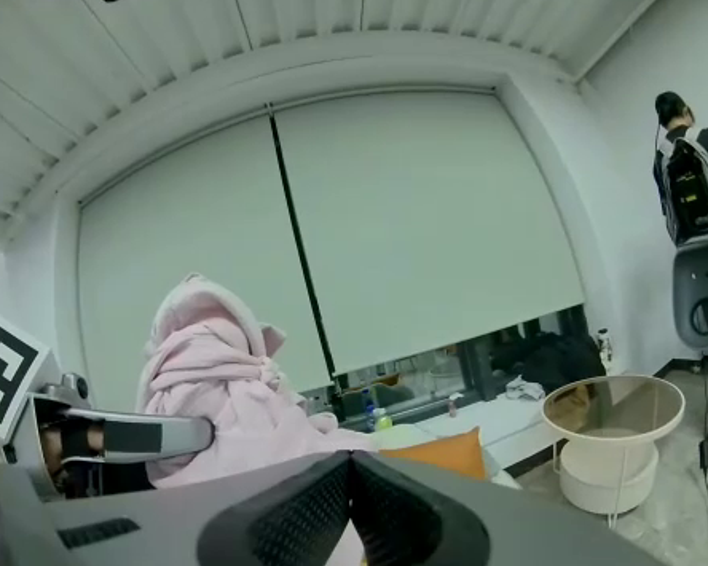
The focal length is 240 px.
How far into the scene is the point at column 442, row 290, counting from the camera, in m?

Close to 1.190 m.

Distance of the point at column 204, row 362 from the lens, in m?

It's roughly 0.174 m from the lens.

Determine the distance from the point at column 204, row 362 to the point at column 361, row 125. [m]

roughly 1.636 m

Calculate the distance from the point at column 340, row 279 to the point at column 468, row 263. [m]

Somewhere around 0.680 m.

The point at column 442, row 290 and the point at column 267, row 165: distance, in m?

The distance is about 1.203 m.

